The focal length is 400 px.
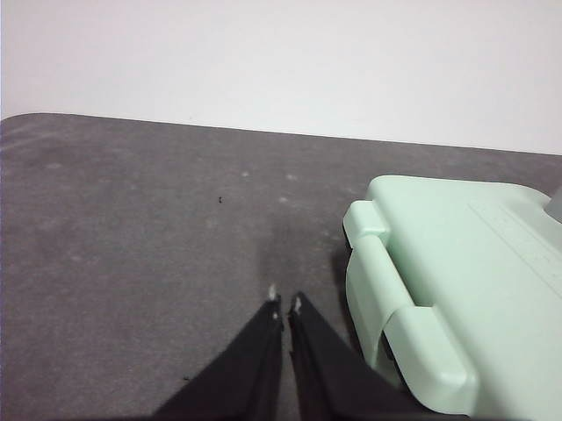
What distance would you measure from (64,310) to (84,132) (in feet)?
1.30

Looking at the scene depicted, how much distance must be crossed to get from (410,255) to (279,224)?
19.4 centimetres

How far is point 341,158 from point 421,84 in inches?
8.19

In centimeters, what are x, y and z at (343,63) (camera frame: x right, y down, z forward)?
(9.3, -24.5, 66.3)

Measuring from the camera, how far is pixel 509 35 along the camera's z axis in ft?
2.18

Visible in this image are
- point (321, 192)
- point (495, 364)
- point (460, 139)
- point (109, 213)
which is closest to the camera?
point (495, 364)

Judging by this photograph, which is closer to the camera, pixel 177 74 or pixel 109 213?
pixel 109 213

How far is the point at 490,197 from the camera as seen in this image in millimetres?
335

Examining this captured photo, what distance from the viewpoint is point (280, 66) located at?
2.158ft

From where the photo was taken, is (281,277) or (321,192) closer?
(281,277)

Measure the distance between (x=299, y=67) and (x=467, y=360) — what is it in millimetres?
571

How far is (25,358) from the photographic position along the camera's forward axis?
252mm

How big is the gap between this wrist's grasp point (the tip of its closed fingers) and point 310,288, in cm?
22.5

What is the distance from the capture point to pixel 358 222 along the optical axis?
0.983ft

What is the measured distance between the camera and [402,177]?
0.36 metres

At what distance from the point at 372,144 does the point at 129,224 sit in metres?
0.46

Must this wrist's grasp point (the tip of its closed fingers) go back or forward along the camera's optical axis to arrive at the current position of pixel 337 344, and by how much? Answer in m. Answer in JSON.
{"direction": "back", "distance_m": 0.035}

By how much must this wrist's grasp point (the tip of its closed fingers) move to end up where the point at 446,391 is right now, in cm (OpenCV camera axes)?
(7.0, 5.1, 5.5)

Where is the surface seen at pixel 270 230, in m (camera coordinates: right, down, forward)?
(-0.018, 0.020, 0.420)

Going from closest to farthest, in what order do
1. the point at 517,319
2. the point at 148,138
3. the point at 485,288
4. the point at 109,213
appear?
the point at 517,319 → the point at 485,288 → the point at 109,213 → the point at 148,138

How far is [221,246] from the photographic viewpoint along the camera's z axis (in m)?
0.38

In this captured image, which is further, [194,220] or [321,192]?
[321,192]

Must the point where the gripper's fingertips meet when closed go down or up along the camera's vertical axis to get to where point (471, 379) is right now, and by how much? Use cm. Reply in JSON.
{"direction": "down", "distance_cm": 4.5}

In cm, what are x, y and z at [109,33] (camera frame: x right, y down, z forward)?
(-27.2, -27.1, 61.2)

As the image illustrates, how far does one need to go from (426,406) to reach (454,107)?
64.8cm

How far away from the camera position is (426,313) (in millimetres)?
213

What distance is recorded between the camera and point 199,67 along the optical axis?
64.9cm
